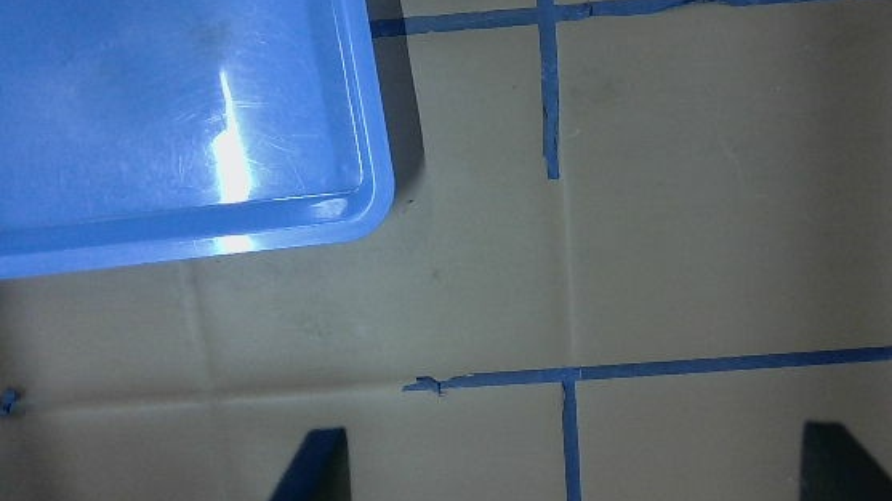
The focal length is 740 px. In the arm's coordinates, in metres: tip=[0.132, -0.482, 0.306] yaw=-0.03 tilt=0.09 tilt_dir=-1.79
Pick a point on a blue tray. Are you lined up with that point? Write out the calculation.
Blue tray: pixel (189, 100)
Where the gripper would land: (543, 168)
Gap right in the image ≈ -0.217 m
Gap up in the image ≈ 0.049 m
Image right, in the arm's axes = (cos(yaw), sin(yaw)) = (cos(-0.03), sin(-0.03)) = (1.000, -0.030)
Image up, in the arm's axes = (-sin(yaw), cos(yaw)) = (0.030, 1.000)
Move = gap right * image right + gap up * image up = -0.217 * (1.000, -0.030) + 0.049 * (0.030, 1.000) = (-0.216, 0.056) m
Goal = tip + move = (0.132, -0.482) + (-0.216, 0.056) = (-0.084, -0.426) m
Length of the move = sqrt((-0.216)^2 + 0.056^2) = 0.223 m
Lined up (within 0.02 m)? 0.223 >= 0.02, so no
